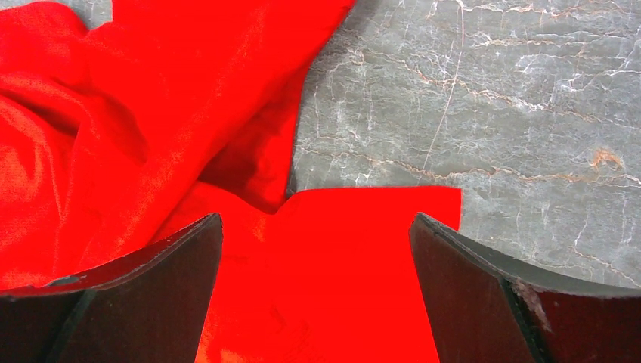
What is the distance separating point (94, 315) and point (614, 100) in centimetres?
28.5

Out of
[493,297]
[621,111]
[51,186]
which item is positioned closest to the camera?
[493,297]

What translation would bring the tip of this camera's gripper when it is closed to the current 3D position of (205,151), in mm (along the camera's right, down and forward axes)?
(-59, -33, 25)

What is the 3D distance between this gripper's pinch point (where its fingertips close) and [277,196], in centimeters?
6.7

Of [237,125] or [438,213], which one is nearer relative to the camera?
[237,125]

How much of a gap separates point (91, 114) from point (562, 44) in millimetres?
307

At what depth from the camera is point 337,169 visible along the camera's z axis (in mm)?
223

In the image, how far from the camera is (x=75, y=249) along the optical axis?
0.678 ft

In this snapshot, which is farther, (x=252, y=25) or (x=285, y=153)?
(x=285, y=153)

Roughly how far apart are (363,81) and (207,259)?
6.09 inches

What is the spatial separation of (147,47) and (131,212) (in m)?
0.125

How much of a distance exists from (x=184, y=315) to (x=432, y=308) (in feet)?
0.288

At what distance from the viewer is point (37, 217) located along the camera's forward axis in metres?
0.232

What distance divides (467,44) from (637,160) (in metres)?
0.130

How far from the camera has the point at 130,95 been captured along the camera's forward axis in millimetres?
228

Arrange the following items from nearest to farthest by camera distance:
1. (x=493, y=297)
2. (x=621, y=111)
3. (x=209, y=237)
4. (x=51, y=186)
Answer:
1. (x=493, y=297)
2. (x=209, y=237)
3. (x=621, y=111)
4. (x=51, y=186)

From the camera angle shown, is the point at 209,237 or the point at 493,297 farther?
the point at 209,237

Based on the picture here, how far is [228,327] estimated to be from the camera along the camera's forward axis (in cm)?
20.2

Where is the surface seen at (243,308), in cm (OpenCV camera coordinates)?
(-4.8, 8.0, 20.6)

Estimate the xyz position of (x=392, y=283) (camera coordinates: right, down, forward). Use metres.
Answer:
(0.048, 0.066, 0.213)

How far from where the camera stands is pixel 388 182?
219 mm

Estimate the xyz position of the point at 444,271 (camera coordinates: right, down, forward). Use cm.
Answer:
(4.2, 2.9, 10.8)

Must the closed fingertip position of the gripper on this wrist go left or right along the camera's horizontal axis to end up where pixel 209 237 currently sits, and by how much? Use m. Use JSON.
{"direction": "left", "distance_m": 0.042}

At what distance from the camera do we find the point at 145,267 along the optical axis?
8.6 centimetres

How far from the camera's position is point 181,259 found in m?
0.105

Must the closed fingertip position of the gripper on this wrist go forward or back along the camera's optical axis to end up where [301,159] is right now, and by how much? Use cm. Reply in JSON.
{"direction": "forward", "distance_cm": 7.5}

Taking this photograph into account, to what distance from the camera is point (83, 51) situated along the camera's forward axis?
8.98 inches
